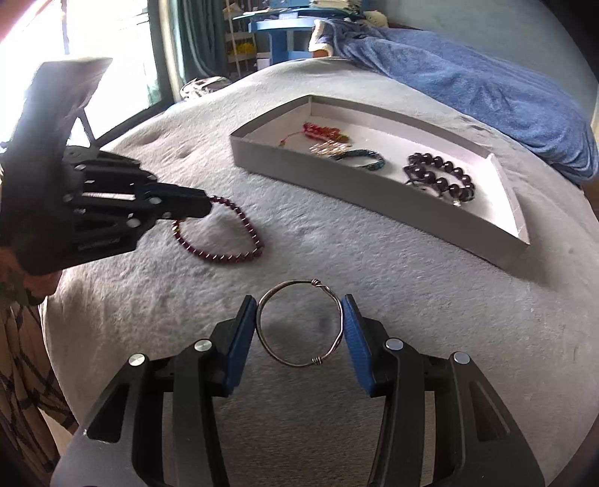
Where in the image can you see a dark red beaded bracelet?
(224,259)

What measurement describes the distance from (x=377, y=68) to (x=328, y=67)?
258mm

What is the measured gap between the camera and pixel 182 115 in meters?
0.328

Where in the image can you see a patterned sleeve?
[22,374]

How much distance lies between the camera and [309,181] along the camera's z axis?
0.192m

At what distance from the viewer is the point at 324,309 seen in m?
0.130

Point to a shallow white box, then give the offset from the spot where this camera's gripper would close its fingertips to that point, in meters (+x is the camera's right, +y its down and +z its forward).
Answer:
(374,203), offset (0.061, -0.070, 0.045)

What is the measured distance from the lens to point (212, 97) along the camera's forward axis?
15.06 inches

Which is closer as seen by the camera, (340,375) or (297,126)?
(340,375)

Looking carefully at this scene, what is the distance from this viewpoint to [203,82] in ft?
4.206

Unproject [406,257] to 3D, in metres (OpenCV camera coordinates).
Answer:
(0.079, 0.009, 0.153)

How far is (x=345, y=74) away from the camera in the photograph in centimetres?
61.1

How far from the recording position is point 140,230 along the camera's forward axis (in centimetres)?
10.7

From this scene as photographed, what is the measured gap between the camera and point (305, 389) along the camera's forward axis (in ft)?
0.331

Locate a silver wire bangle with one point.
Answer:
(291, 365)

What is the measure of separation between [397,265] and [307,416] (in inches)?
4.41

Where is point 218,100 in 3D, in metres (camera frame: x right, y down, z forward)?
(-0.154, -0.285, 0.368)

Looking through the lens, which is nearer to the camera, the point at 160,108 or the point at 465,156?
the point at 465,156

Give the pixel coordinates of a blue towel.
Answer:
[467,75]

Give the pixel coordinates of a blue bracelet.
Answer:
(360, 157)

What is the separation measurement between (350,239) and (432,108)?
0.535 meters

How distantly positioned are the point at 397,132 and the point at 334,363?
0.305 meters

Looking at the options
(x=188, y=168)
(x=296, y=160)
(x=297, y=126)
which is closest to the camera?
(x=296, y=160)
